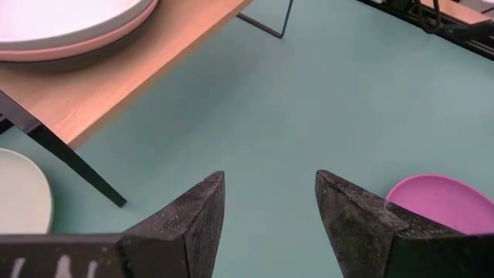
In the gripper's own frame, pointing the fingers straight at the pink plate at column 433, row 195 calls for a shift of 24.5 cm to the right and 13.2 cm down.
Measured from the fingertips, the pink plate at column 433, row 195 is 34.4 cm away.
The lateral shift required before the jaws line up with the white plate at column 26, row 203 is 27.0 cm to the left.
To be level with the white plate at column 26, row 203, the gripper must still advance 14.9 cm.
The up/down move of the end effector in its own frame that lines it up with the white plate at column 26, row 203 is 11.1 cm down.
